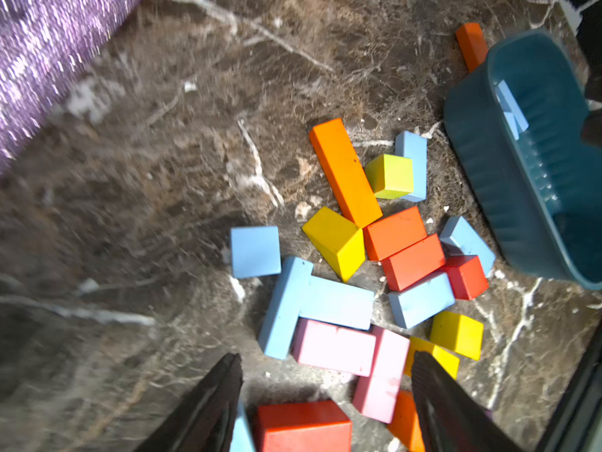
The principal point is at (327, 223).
Please provide the camera-relative position of the pink bar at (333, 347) as an (x, y, z) triple in metres, using the convention x right, y up, z backward.
=> (0.008, -0.088, -0.186)
